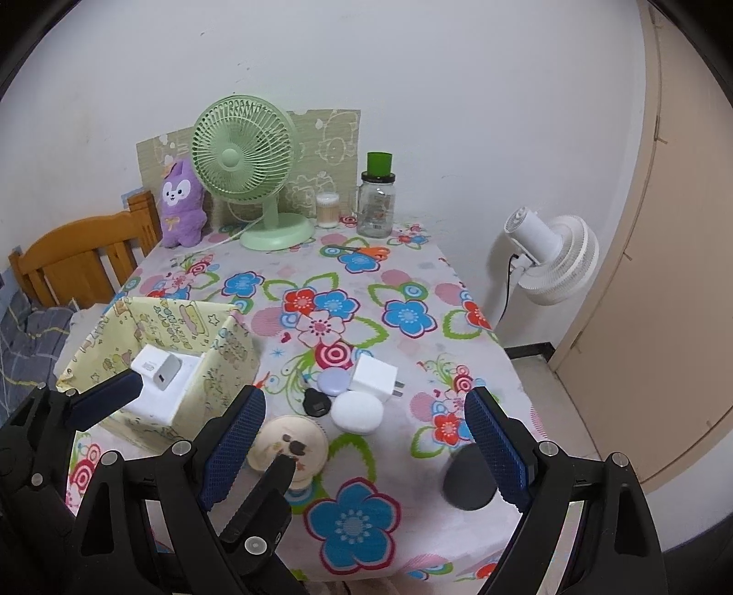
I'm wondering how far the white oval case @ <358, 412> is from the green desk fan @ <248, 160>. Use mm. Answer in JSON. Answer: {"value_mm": 421}
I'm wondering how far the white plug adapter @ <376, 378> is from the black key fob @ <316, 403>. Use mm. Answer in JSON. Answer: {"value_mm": 71}
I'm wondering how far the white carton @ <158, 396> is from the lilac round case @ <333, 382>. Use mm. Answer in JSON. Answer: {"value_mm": 224}
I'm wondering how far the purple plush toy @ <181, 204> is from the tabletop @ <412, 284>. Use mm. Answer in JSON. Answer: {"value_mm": 546}
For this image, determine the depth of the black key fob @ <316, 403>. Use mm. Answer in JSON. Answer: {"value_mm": 294}
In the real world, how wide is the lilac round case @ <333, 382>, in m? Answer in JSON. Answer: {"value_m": 0.037}
